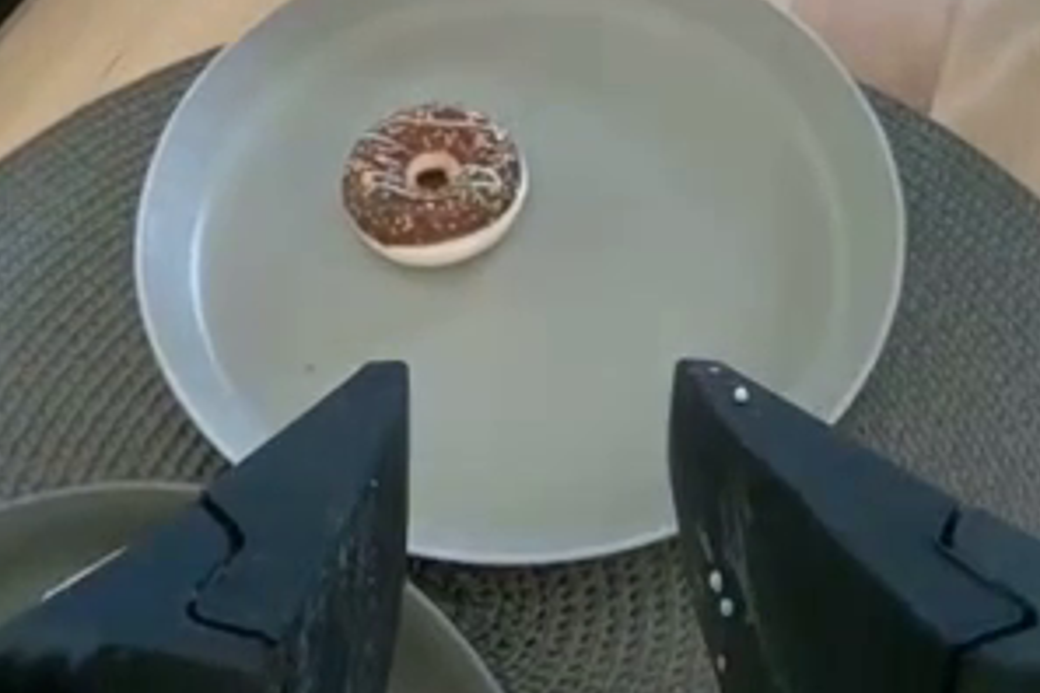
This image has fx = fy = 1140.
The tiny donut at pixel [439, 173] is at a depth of 305mm.
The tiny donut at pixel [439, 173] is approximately 48mm in width.
